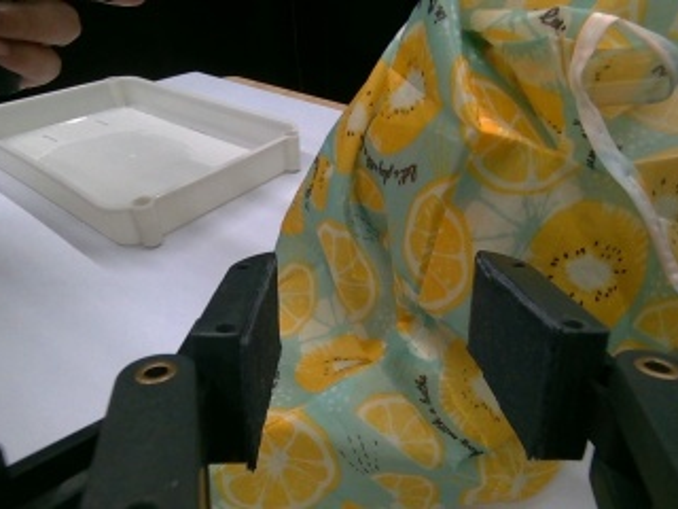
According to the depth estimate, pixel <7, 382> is 9.9 inches from the camera.
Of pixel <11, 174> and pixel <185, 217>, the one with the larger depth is pixel <11, 174>.
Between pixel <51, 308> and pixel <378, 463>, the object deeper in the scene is pixel <51, 308>.
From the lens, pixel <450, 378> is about 7.1 inches away.
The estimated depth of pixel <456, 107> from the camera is 5.7 inches.
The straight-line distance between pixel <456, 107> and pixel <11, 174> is 18.3 inches.
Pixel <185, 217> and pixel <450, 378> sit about 10.6 inches from each other.
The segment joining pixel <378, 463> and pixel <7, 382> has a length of 8.5 inches.
